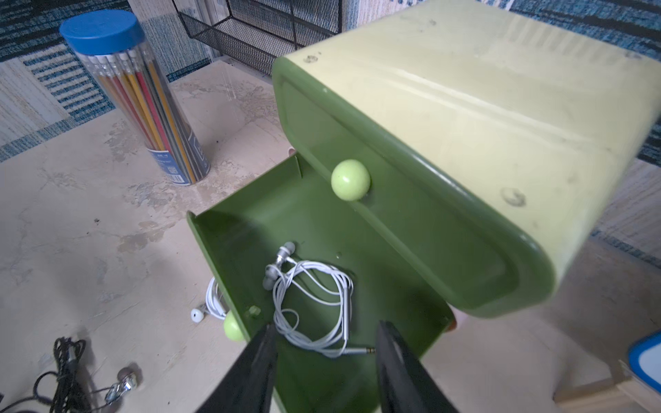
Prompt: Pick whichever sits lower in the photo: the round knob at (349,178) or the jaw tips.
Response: the jaw tips

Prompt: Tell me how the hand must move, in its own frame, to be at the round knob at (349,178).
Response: right by 13 mm, up by 39 mm and forward by 68 mm

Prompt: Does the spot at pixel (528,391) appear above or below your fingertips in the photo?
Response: below

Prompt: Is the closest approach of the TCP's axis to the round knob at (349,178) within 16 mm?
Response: no

